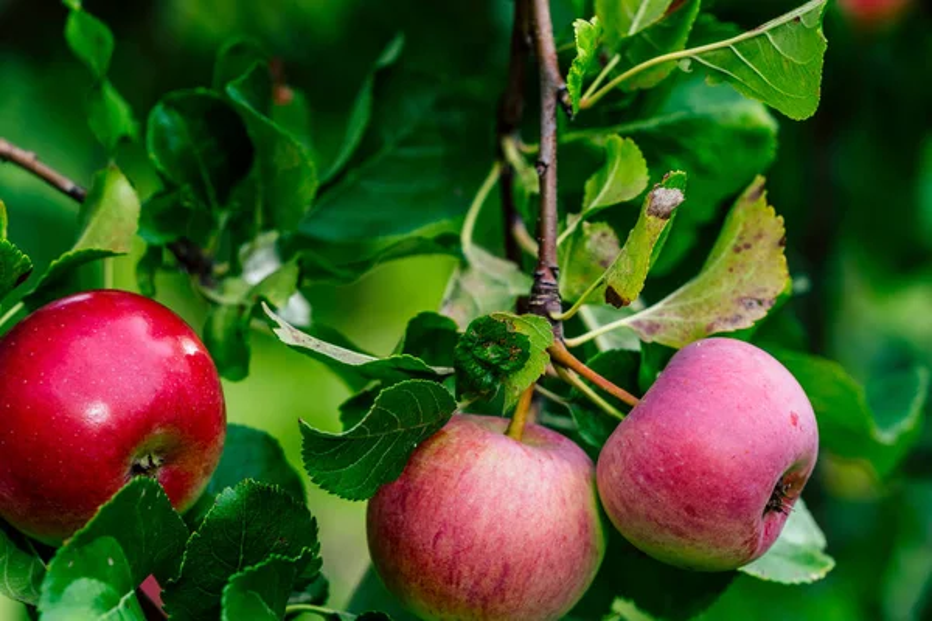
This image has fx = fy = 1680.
<question>Give me the depth of the green leaf at [353, 357].</question>
<answer>~49.0cm</answer>
<question>what is distance between the twig at [589, 373] and the pink apple at [710, 457]</question>
<answer>~5.2cm</answer>
<question>Distance of the leaf with brown spot at [726, 280] from the lens?</question>
<answer>~52.9cm</answer>
<question>Determine the distance from the leaf with brown spot at [726, 280] to the leaf stem at [477, 208].</question>
<answer>~11.3cm</answer>
<question>Which lies at a shorter distance from the camera: the pink apple at [710, 457] or the leaf stem at [477, 208]?</question>
<answer>the pink apple</answer>
<question>Estimate the true distance between the spot at pixel [740, 112] and the green leaf at [353, 357].</question>
<answer>~19.4cm</answer>
<question>Give me the depth of the twig at [589, 373].</question>
<answer>~50.3cm</answer>
<question>Report the point-to-point distance between the spot at pixel [333, 219] and the spot at pixel [306, 530].</question>
<answer>~18.7cm</answer>
